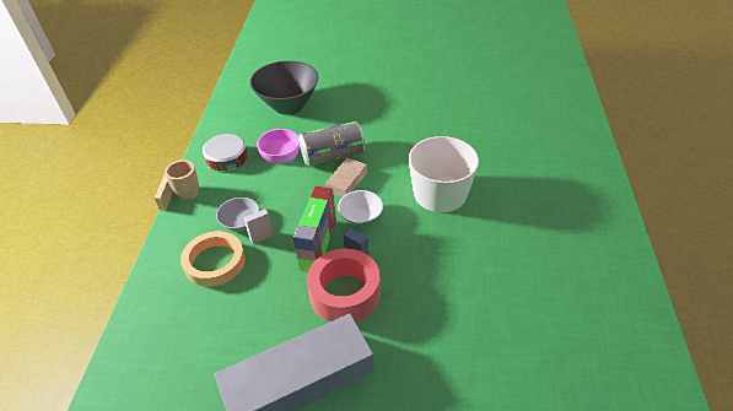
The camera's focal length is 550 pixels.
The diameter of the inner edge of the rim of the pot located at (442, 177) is 12 cm.
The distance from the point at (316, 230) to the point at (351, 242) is 7 cm.
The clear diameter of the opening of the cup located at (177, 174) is 4 cm.
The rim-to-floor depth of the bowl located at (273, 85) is 7 cm.
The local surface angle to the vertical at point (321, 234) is 2 deg.
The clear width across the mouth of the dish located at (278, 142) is 8 cm.
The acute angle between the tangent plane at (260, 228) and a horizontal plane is 90 deg.
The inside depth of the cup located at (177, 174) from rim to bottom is 6 cm.
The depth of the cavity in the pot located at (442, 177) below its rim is 9 cm.
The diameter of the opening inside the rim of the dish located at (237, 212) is 7 cm.
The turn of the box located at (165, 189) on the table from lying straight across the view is 87 deg.
